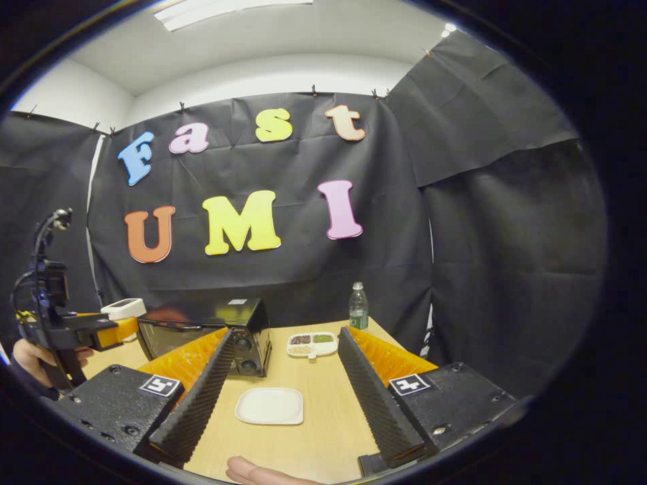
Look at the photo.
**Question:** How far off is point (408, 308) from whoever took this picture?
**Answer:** About 99.4 cm from the camera.

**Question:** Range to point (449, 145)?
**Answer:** Roughly 73.9 cm from the viewpoint.

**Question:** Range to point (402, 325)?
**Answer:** About 99.1 cm from the camera.

